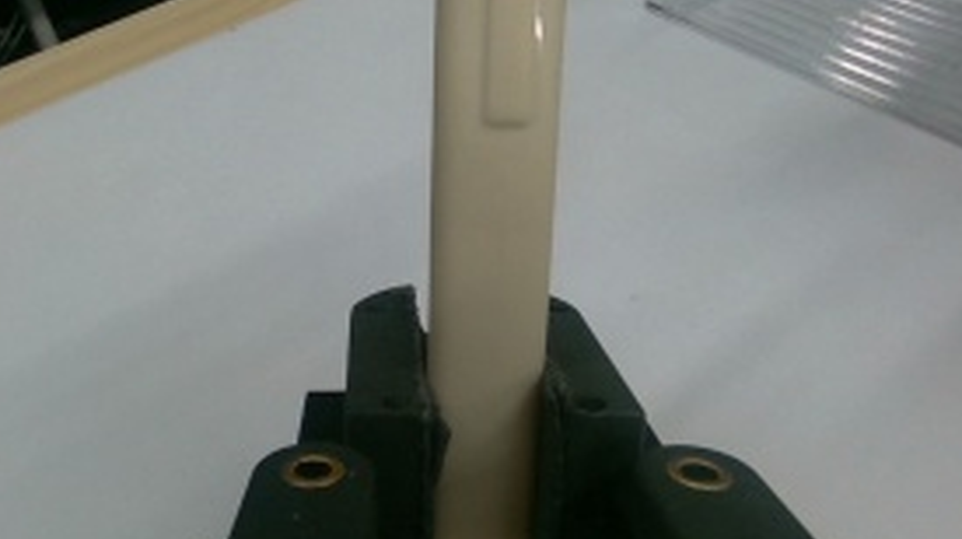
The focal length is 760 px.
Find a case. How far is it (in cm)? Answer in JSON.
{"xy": [498, 148], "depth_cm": 7.7}
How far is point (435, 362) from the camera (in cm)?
8.4
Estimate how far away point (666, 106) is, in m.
0.300
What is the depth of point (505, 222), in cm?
7.9
